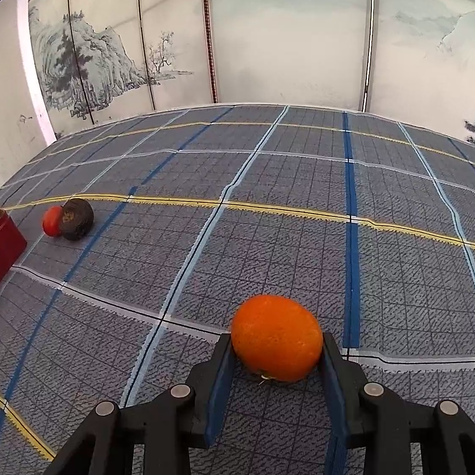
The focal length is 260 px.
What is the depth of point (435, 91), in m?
0.489
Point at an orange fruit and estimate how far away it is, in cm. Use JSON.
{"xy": [276, 337], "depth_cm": 9.5}
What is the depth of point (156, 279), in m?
0.157
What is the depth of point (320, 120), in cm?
35.5
